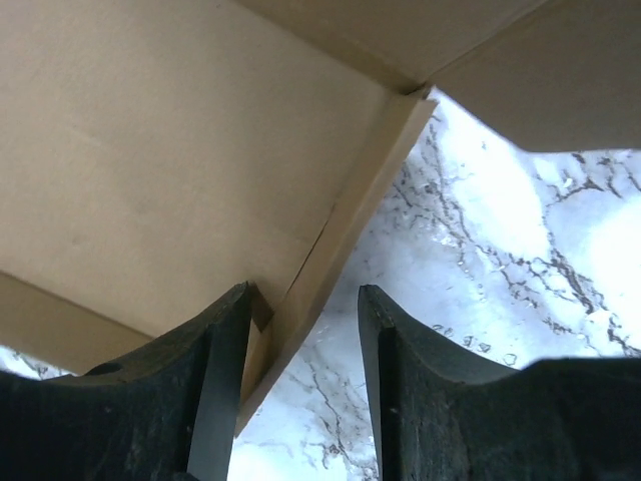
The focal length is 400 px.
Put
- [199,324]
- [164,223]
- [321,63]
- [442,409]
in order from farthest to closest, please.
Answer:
[164,223]
[321,63]
[199,324]
[442,409]

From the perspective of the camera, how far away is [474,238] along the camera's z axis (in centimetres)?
14.5

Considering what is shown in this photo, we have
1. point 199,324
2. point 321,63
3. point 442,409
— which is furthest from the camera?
point 321,63

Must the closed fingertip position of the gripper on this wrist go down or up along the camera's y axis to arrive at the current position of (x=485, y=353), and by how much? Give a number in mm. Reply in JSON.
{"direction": "down", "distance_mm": 27}

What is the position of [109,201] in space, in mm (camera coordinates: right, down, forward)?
(-79, -15, 146)

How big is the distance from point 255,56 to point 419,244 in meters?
0.086

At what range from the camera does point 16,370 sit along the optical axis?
0.579 feet

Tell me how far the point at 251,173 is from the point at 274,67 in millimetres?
36

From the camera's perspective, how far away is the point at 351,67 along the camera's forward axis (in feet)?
0.418

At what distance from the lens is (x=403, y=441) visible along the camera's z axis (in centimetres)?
8.1

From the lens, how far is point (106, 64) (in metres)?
0.132

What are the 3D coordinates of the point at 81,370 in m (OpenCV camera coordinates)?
(-0.094, 0.050, 0.152)

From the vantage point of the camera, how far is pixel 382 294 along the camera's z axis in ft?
0.424

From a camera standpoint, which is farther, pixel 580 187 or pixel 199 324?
pixel 580 187

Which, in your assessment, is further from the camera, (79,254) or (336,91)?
(79,254)

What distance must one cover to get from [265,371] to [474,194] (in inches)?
3.79

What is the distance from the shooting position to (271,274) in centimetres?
15.1

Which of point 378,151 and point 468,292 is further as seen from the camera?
point 468,292

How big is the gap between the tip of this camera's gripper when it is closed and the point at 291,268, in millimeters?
10

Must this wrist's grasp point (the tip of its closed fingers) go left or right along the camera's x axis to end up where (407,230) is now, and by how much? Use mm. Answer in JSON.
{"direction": "right", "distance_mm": 38}

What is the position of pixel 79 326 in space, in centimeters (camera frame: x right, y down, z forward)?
(-9.8, 3.4, 15.8)

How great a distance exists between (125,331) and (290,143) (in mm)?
104

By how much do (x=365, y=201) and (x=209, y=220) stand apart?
5.8cm

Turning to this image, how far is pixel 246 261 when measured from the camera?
15.0 centimetres

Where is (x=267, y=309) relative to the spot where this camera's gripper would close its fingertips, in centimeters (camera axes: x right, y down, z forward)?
(-1.5, 0.8, 0.6)

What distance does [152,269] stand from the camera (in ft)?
0.504

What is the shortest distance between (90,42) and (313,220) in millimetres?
96
